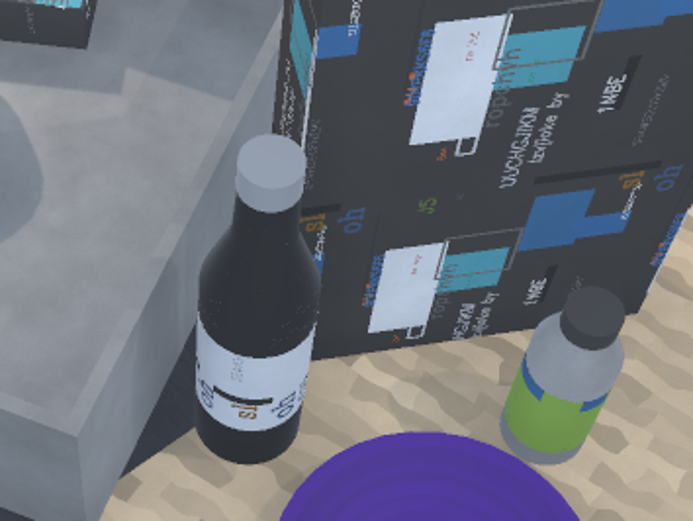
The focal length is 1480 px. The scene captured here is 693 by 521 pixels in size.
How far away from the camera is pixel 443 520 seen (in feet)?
2.655

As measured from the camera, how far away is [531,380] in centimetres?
78.9

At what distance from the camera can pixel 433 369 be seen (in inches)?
34.20

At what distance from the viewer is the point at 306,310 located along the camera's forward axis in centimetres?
71.3

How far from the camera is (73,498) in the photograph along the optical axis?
744 millimetres

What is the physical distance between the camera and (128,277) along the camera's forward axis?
2.887 ft
